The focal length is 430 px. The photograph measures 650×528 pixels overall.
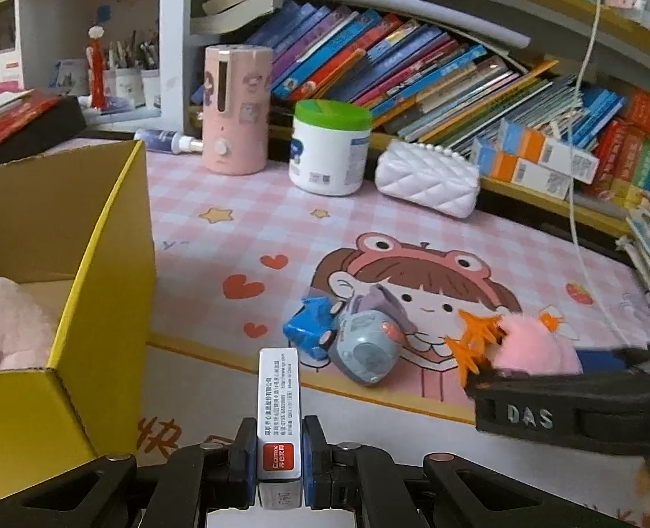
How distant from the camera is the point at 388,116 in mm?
617

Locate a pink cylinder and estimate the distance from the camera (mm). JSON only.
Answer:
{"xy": [237, 107], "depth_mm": 484}

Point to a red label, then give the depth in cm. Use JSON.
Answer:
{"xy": [278, 458], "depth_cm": 11.8}

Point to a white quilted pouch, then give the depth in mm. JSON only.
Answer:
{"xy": [429, 184], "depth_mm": 492}

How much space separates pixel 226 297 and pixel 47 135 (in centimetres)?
52.6

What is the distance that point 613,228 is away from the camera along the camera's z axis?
530mm

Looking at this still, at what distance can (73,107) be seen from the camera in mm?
637

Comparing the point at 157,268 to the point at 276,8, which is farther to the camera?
the point at 276,8

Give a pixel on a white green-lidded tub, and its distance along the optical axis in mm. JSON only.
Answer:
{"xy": [329, 147], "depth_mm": 473}

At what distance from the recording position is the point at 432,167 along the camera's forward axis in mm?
496

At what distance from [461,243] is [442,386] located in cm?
22.4

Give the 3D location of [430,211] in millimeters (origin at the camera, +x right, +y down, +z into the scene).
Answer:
(132, -68, 523)

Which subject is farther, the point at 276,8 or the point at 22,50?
the point at 22,50

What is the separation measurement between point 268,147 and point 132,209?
393mm

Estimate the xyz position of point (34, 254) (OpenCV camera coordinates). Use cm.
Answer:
(-23.7, -1.6, 29.3)

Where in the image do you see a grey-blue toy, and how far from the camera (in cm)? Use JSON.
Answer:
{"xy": [363, 350], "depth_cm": 24.8}

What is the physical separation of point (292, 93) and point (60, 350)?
23.31 inches

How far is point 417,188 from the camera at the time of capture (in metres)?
0.50

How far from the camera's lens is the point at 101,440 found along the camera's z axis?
140 millimetres

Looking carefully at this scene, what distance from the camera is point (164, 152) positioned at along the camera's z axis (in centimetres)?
57.9

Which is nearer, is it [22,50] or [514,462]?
[514,462]

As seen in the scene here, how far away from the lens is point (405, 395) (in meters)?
0.27
